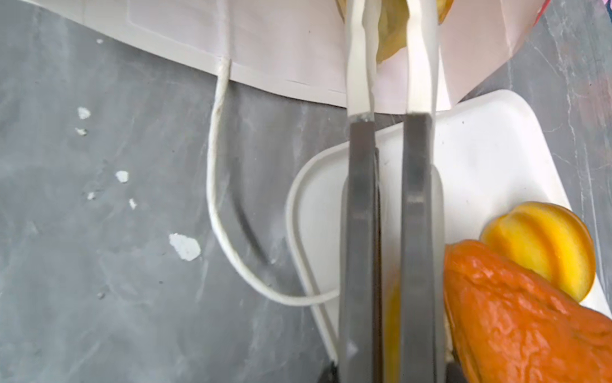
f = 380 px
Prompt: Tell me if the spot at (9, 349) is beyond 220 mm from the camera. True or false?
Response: false

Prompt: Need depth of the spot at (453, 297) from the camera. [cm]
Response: 15.9 cm

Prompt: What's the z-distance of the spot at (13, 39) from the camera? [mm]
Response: 167 mm

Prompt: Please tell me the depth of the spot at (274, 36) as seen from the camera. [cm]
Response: 20.5 cm

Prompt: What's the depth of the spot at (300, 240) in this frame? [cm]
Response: 19.0 cm

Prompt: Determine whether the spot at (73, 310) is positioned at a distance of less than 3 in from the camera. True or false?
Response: false

